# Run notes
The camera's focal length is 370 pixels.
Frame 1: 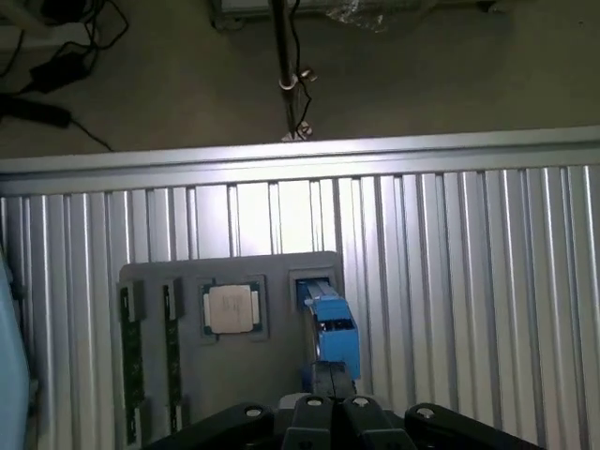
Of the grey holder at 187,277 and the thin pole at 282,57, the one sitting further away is the thin pole.
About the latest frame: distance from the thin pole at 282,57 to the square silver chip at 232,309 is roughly 30.3 cm
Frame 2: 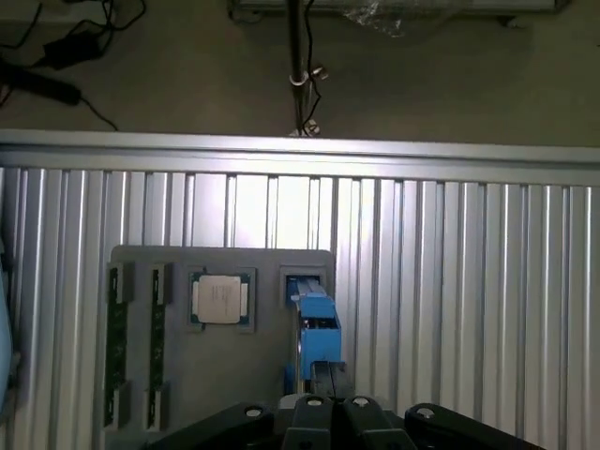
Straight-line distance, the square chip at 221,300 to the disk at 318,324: 15.5 cm.
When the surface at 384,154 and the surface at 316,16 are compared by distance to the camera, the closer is the surface at 384,154.
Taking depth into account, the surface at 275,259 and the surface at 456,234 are 17.1 cm apart.
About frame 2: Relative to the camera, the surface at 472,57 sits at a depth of 119.8 cm.
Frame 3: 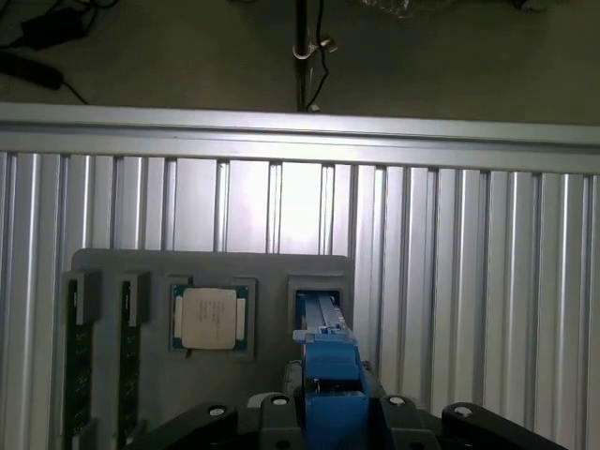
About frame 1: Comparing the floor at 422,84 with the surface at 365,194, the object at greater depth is the floor at 422,84.
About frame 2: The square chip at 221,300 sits 32.1 cm from the camera.
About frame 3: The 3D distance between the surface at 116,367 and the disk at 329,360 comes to 18.9 cm.
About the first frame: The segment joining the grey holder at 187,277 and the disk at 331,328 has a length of 19.1 cm.
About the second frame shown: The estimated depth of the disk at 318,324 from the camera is 18.7 cm.
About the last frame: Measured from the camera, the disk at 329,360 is 11.3 cm away.
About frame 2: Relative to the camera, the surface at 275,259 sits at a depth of 33.6 cm.
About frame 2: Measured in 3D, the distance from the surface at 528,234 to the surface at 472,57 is 108.1 cm.
